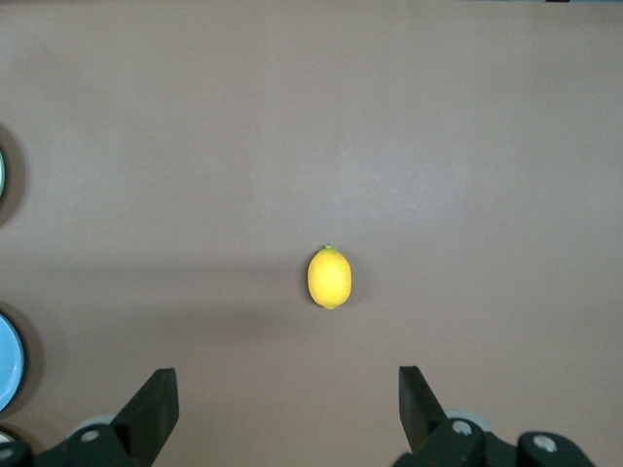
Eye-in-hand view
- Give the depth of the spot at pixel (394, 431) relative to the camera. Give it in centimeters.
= 60.7
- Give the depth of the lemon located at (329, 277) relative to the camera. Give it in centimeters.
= 53.4
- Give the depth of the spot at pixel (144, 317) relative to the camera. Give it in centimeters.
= 59.4
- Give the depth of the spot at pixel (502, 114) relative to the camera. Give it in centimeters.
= 57.9
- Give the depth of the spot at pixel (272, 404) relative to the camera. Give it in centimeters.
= 61.3
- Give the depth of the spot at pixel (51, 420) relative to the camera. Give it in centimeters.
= 61.1
